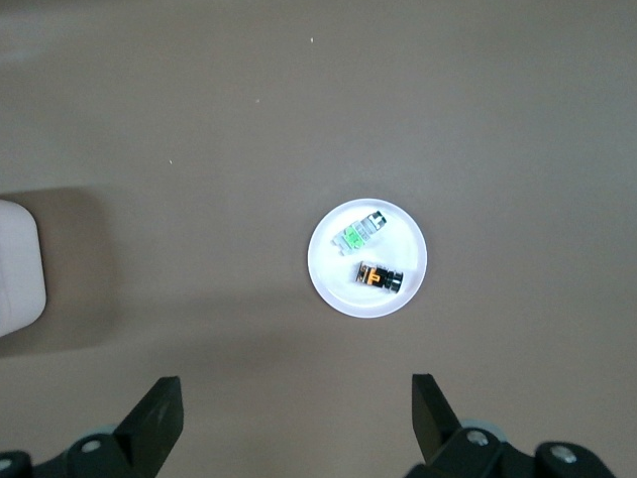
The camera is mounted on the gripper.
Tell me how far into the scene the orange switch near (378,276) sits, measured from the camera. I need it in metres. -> 0.582 metres
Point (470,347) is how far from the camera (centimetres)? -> 62.0 centimetres
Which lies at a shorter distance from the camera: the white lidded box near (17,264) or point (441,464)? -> point (441,464)
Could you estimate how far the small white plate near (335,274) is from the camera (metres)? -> 0.616 metres
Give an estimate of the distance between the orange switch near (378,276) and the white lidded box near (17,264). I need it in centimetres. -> 51.4 centimetres
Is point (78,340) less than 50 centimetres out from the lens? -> nope
